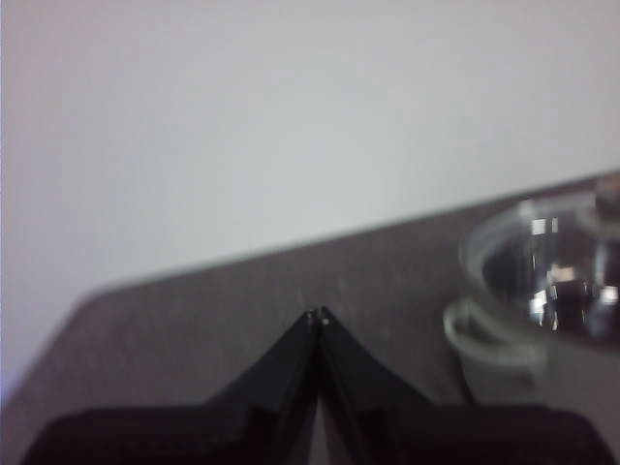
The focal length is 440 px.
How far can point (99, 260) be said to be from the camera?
2.608ft

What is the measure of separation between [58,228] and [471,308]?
713 millimetres

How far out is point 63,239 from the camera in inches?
30.41

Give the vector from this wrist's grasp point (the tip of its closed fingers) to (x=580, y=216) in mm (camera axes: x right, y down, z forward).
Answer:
(197, -39, 199)

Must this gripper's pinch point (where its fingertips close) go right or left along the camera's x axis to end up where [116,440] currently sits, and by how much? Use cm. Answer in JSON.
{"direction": "left", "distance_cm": 2.4}

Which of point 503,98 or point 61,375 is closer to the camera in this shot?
point 61,375

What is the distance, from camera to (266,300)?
0.65 meters

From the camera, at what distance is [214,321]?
63.1 centimetres

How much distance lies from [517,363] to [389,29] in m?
0.61

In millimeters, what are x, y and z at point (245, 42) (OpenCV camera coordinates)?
(-114, -305, 704)

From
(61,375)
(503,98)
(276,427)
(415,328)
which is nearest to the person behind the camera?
(276,427)

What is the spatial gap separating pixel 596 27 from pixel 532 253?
59.3 centimetres

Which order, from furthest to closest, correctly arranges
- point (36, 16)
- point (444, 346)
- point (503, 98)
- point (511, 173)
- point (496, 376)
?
1. point (511, 173)
2. point (503, 98)
3. point (36, 16)
4. point (444, 346)
5. point (496, 376)

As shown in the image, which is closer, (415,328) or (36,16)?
(415,328)

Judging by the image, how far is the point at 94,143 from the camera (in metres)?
0.73

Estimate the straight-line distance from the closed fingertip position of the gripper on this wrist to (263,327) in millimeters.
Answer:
471

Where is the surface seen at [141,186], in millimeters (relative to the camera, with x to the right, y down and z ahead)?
(-303, -81, 762)

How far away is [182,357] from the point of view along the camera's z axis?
0.56 metres

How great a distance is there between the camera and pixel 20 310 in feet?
2.63

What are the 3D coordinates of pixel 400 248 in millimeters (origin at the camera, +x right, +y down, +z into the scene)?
(139, 25, 734)

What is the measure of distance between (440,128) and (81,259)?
27.06 inches

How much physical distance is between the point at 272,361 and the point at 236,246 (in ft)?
2.46

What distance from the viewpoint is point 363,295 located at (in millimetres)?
615

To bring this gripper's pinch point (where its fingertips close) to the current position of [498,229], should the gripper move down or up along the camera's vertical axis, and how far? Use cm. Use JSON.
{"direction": "up", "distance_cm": 3.1}

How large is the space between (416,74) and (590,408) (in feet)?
2.05

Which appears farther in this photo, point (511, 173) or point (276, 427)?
point (511, 173)

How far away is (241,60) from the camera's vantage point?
71.3 cm
